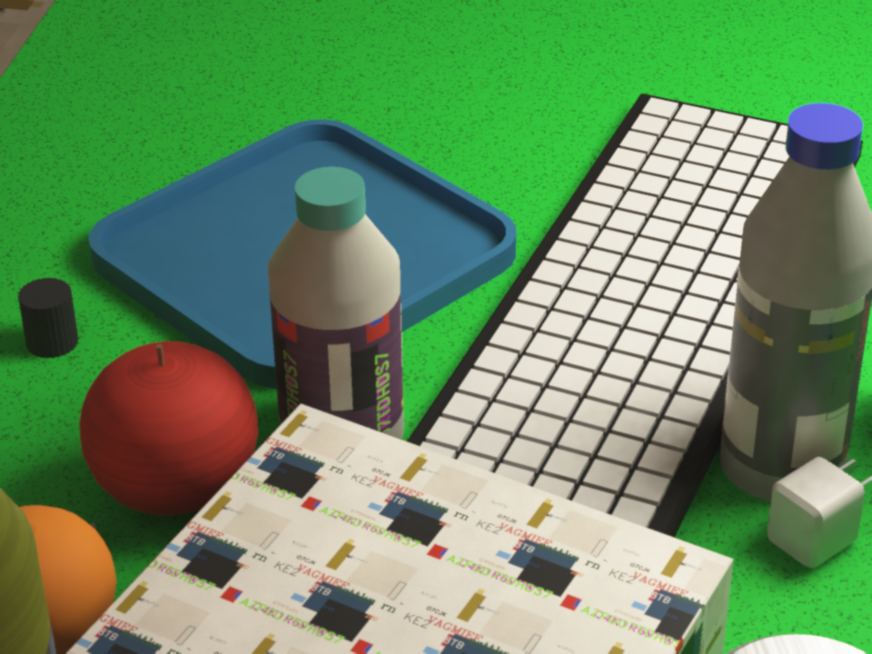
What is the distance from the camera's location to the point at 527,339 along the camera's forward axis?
0.980m

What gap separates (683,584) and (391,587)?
114 mm

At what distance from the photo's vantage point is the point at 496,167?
113.0 centimetres

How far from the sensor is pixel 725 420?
91.6 centimetres

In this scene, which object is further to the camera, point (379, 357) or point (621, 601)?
point (379, 357)

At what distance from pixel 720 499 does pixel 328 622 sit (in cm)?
22.0

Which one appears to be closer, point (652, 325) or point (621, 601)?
point (621, 601)

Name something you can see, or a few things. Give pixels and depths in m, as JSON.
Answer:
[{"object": "tray", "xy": [248, 208], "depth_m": 1.095}]

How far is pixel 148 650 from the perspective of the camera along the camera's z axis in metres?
0.767

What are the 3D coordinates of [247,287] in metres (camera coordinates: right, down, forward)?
(-0.096, -0.020, 1.038)

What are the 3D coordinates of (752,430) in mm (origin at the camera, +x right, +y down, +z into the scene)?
(139, 45, 894)

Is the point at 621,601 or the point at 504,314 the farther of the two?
the point at 504,314

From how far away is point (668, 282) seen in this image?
1015 millimetres

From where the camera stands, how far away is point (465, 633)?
77.2 centimetres

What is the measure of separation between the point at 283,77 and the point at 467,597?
0.502 m

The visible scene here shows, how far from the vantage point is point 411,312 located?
3.313 feet

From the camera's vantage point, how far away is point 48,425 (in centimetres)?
95.8

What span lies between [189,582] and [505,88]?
48.8 centimetres
